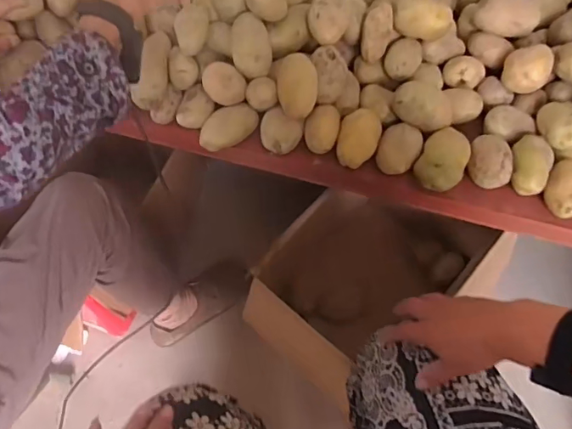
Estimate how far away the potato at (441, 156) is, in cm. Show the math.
Opposite edges: (457, 129), (428, 190)
Actual size: about 9.4 cm
Size in the image = sqrt((457 - 428)^2 + (190 - 129)^2) = 68 px
Focal length: about 490 px
Depth = focal length * actual size / size in the image = 490 * 9.4 / 68 = 67.7 cm
